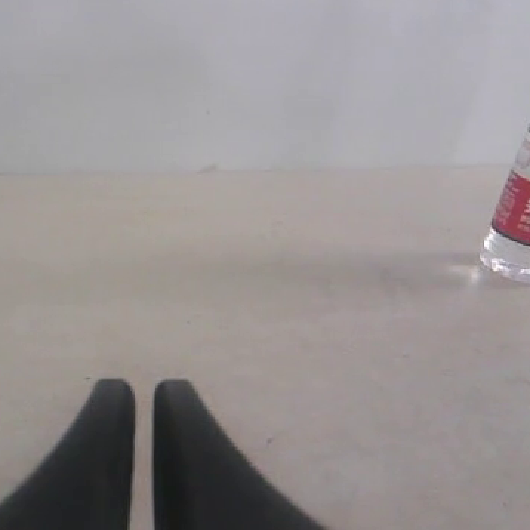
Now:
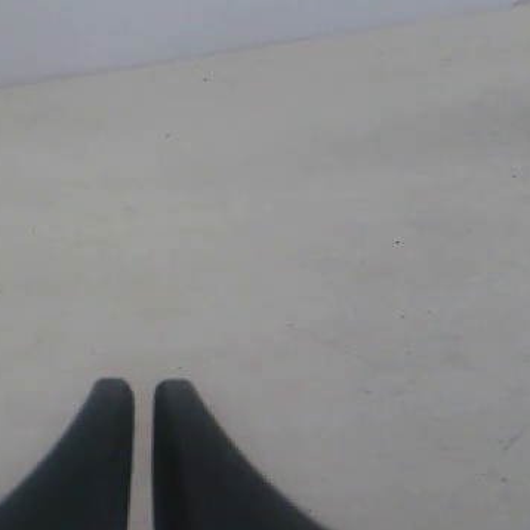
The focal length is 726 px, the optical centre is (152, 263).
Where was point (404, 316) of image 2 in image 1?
hidden
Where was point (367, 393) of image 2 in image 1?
hidden
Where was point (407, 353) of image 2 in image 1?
hidden
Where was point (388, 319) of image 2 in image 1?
hidden
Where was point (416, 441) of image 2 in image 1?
out of view
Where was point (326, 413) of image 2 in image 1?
out of view
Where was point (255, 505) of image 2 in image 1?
on the gripper
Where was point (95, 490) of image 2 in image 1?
on the gripper
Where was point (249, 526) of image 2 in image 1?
on the gripper
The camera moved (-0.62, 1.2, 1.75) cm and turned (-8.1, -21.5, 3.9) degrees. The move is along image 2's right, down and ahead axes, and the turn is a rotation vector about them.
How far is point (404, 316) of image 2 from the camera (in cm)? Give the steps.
Match in image 1: hidden, so can't triangulate
Depth ≈ 32.8 cm
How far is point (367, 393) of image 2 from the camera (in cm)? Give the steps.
Match in image 1: hidden, so can't triangulate
Depth ≈ 29.8 cm
